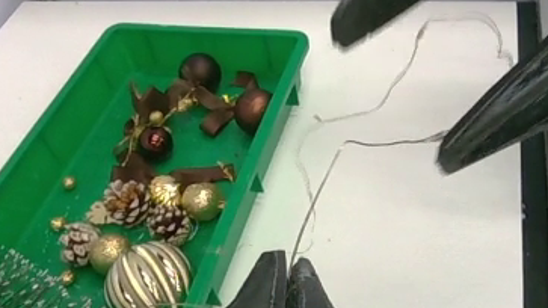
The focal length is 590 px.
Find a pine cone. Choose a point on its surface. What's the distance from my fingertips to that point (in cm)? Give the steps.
Where the fingertips would meet: pixel (284, 273), depth: about 14.9 cm
Pine cone: pixel (168, 222), depth: about 52.4 cm
Forward = object depth - fingertip depth = 52.4 - 14.9 = 37.5 cm
Right of the fingertips: about -10.1 cm
Down from the fingertips: about 0.3 cm
Straight-line distance = sqrt(forward^2 + right^2 + down^2) = sqrt(37.5^2 + (-10.1)^2 + 0.3^2) = 38.8 cm
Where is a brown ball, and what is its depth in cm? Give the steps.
Position in the image: (201, 68)
Edges: (183, 63), (221, 77)
Apparent size = sqrt((221 - 183)^2 + (77 - 63)^2) = 40 px
Actual size: about 4.5 cm
Distance from the camera = focal length * actual size / apparent size = 590 * 4.5 / 40 = 66.4 cm
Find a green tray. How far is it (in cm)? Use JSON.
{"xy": [77, 132], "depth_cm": 64.5}
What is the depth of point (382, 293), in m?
0.486
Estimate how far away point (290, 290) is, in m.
0.117
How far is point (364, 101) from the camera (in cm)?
63.6
